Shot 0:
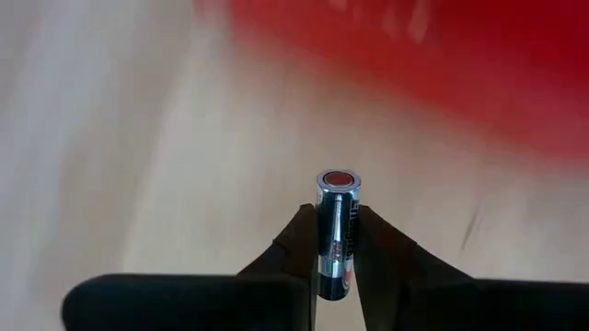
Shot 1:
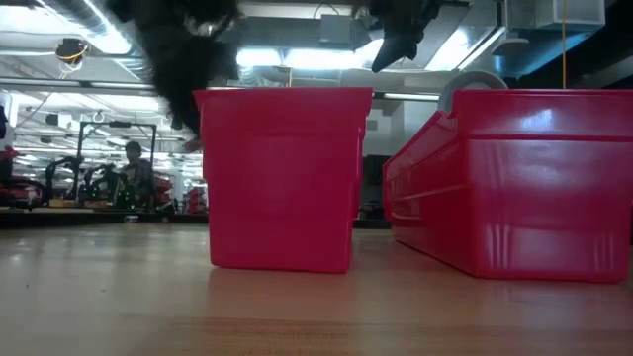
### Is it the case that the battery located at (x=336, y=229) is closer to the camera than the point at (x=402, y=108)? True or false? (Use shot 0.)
True

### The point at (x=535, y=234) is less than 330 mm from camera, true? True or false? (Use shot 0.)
True

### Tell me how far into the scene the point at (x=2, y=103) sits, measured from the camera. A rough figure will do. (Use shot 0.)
~190 mm

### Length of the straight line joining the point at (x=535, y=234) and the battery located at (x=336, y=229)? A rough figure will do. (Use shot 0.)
~220 mm

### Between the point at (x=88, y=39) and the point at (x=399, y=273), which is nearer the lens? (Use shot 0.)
The point at (x=399, y=273)

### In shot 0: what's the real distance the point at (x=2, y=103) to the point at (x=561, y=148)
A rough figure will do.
~401 mm

